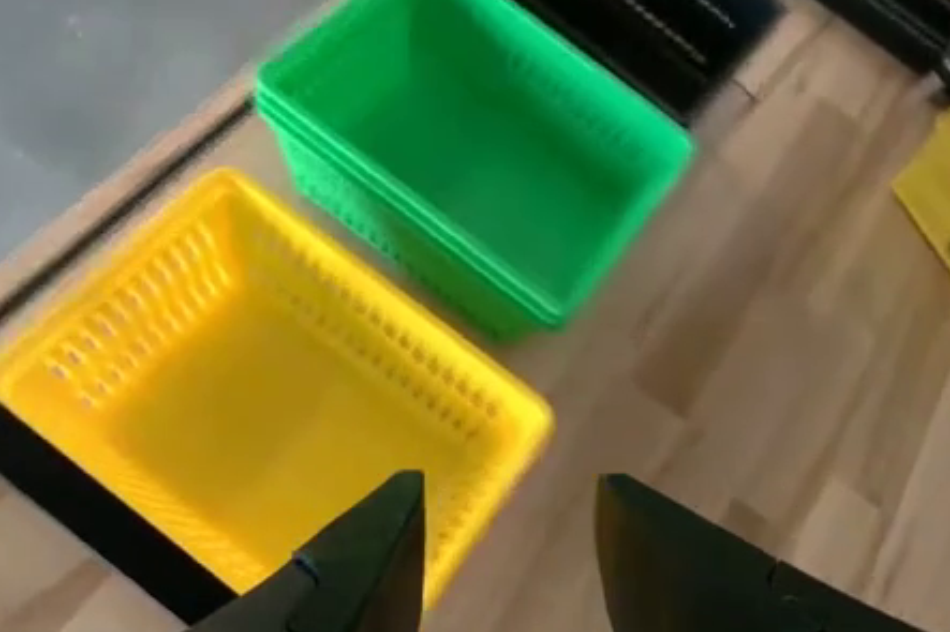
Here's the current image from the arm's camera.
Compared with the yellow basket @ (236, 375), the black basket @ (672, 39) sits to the right in the photo.
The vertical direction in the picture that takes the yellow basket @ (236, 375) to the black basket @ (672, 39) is up.
